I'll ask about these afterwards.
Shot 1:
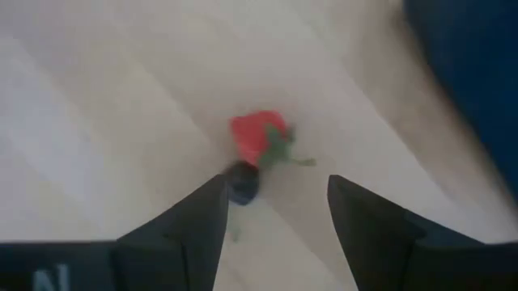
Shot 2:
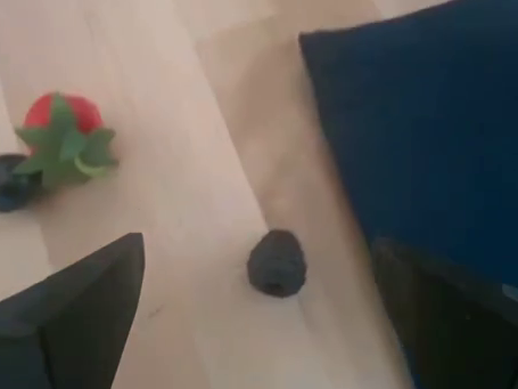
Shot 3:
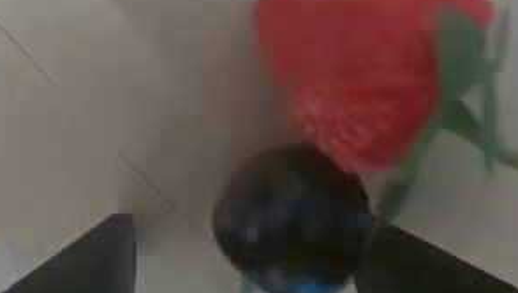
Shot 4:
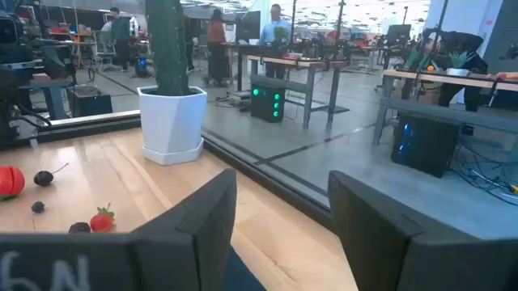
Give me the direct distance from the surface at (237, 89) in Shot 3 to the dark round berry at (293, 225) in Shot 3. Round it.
~1 in
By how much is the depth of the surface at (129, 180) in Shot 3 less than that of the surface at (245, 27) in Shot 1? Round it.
2 in
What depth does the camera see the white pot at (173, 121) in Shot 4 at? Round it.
~20 in
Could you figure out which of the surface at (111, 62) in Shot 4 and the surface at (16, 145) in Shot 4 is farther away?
the surface at (111, 62) in Shot 4
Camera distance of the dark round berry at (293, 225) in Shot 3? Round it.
~3 in
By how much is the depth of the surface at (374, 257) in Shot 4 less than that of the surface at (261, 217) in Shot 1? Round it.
4 in
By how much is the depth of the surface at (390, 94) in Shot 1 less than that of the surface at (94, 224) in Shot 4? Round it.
7 in
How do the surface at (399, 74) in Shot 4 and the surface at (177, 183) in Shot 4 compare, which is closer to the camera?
the surface at (177, 183) in Shot 4
